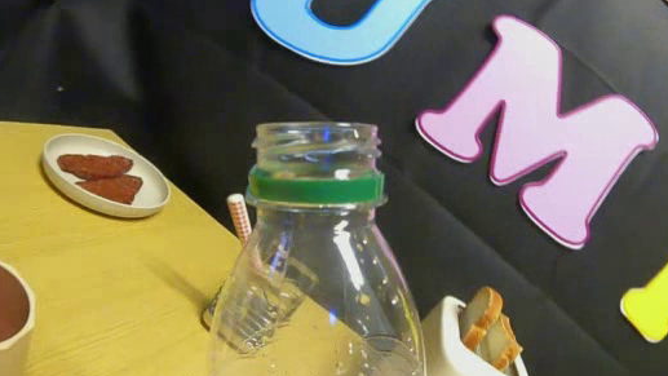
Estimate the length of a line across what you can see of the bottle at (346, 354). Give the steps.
Actual span ≈ 5.3 cm
Endpoints: (209, 354), (423, 354)
Apparent span = 423 − 209 = 214 px
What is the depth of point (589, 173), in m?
0.587
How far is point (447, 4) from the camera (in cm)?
59.1
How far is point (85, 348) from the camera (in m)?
0.345
